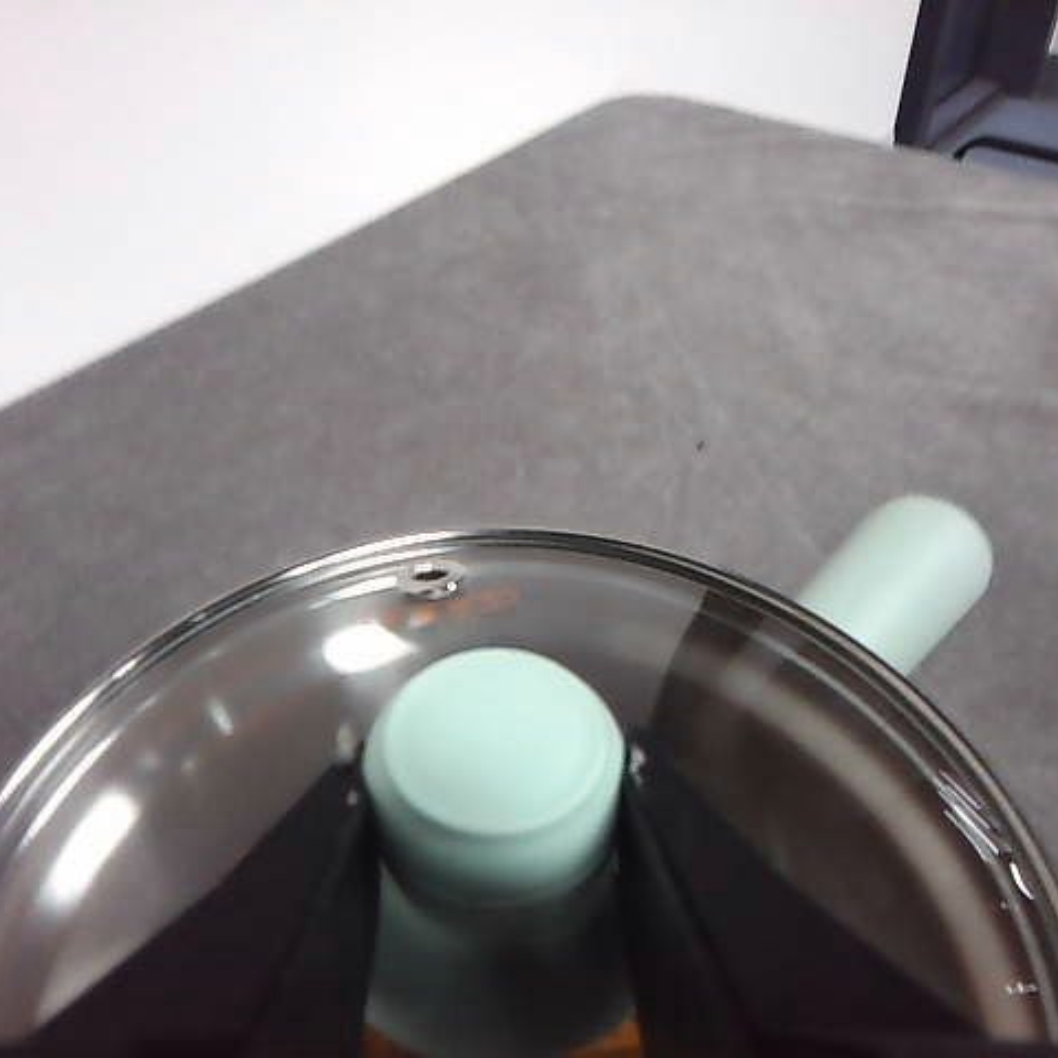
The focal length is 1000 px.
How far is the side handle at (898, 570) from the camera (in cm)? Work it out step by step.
Real span ≈ 3.1 cm
Edges: (853, 530), (957, 622)
Span in pixels = sqrt((957 - 853)^2 + (622 - 530)^2) = 139 px
Depth = focal length * real span / span in pixels = 1000 * 3.1 / 139 = 22.3 cm
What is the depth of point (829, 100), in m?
1.08
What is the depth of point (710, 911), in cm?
8.1
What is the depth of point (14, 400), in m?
0.49
